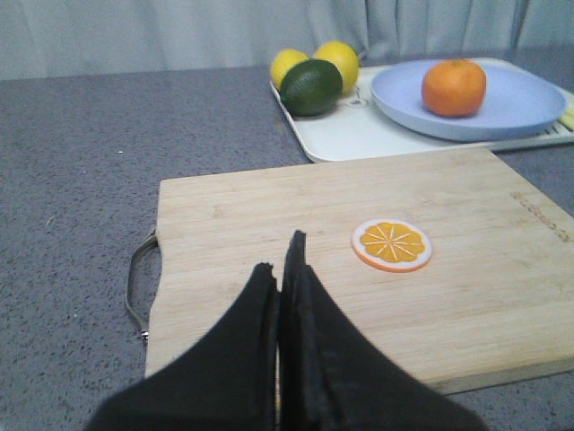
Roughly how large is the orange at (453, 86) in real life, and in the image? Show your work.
Actual size: about 6.6 cm
Opposite edges: (453, 59), (453, 116)
Apparent size = 116 - 59 = 57 px
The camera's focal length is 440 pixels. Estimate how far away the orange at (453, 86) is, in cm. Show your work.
Distance = focal length * actual size / apparent size = 440 * 6.6 / 57 = 50.9 cm
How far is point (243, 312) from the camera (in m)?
0.09
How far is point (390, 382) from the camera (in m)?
0.06
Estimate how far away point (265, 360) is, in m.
0.07
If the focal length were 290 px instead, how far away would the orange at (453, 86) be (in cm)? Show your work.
Distance = focal length * actual size / apparent size = 290 * 6.6 / 57 = 33.6 cm
